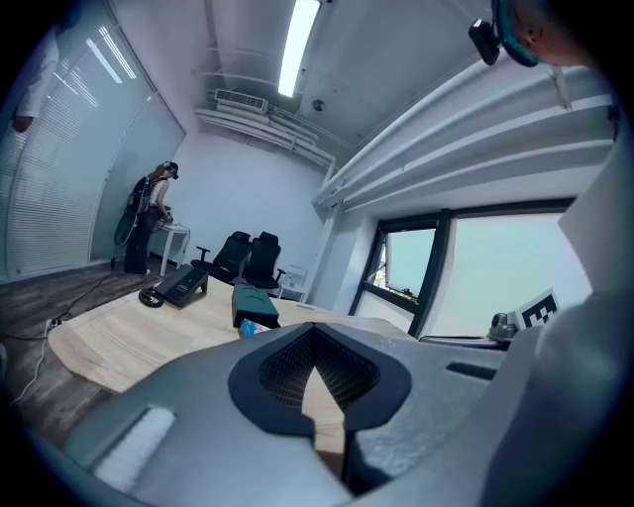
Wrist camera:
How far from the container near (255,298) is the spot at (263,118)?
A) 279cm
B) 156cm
A)
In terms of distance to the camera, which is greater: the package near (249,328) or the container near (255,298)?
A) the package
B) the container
B)
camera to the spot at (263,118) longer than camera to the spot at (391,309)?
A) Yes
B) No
A)
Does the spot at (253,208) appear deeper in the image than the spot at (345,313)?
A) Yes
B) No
A)
